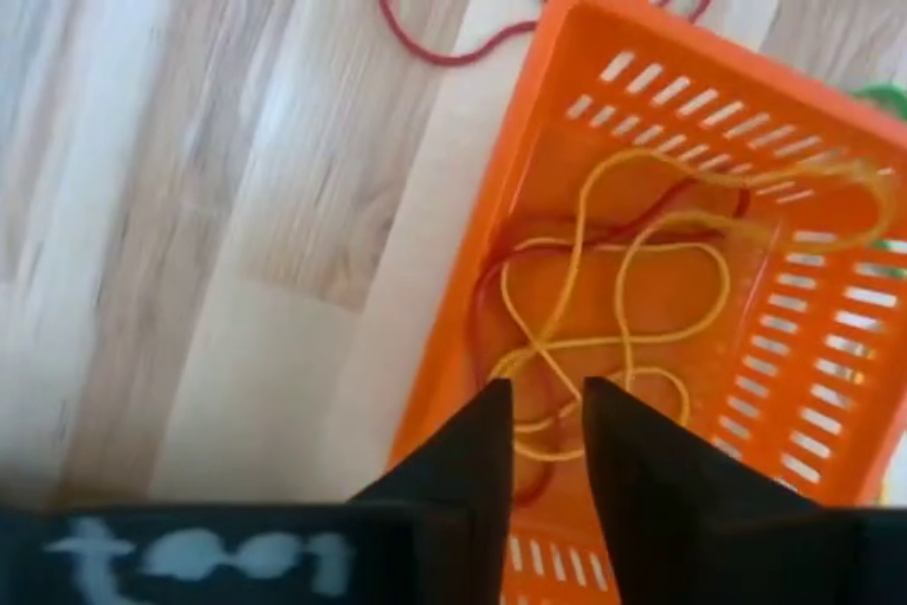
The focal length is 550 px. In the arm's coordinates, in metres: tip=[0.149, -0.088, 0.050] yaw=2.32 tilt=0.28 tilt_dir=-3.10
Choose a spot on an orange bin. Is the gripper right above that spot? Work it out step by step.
Orange bin: pixel (805, 368)
Going straight down, the gripper lands at: (502, 345)
Error right in the image ≈ 0.082 m
Error up in the image ≈ -0.004 m
Image right, in the arm's axes = (cos(yaw), sin(yaw)) = (cos(2.32), sin(2.32)) = (-0.681, 0.732)
Image up, in the arm's axes = (-sin(yaw), cos(yaw)) = (-0.732, -0.681)
Move = error right · image right + error up · image up = 0.082 · (-0.681, 0.732) + (-0.004) · (-0.732, -0.681) = (-0.053, 0.063) m
New position = tip + move = (0.149, -0.088) + (-0.053, 0.063) = (0.096, -0.025) m
Length of the move = √((-0.053)² + 0.063²) = 0.082 m
Lined up (within 0.02 m)? 0.082 ≥ 0.02, so no
